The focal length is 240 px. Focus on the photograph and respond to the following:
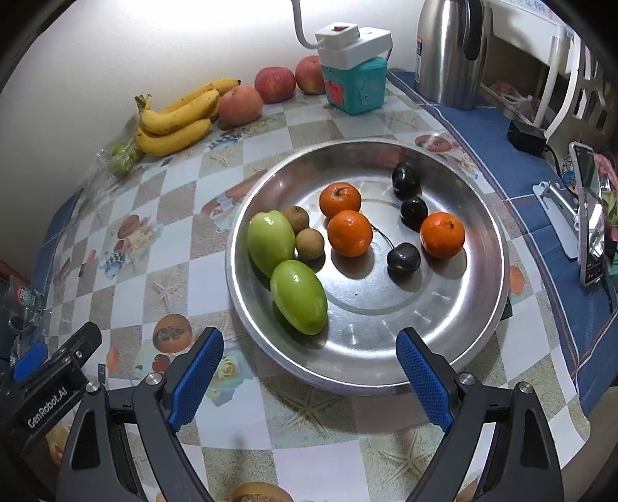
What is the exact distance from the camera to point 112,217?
30.0 cm

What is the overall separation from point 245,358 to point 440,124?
38.4cm

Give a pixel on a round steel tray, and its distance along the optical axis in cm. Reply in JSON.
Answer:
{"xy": [438, 322], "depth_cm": 16.3}

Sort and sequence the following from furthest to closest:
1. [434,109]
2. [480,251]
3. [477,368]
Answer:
[434,109] > [480,251] > [477,368]

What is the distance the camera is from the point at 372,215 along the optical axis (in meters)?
0.215

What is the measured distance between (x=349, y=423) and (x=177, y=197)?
0.319m

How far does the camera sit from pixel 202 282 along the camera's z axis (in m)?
0.215

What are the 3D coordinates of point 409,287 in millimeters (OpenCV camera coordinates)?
(83, 18, 181)

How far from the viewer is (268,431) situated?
148mm

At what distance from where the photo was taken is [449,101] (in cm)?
28.3

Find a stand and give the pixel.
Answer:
[559,221]

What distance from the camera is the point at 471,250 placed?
0.579 feet

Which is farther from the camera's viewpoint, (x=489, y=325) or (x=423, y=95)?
(x=423, y=95)

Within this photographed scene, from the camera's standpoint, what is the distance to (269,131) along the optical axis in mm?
303

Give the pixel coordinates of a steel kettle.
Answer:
[448, 50]

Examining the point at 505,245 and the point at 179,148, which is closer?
the point at 505,245

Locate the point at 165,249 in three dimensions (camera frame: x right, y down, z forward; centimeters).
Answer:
(-16.8, -1.9, 24.3)

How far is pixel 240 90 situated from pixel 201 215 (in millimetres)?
218

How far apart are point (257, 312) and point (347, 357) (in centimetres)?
7.4

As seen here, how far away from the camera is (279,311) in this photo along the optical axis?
18.5cm
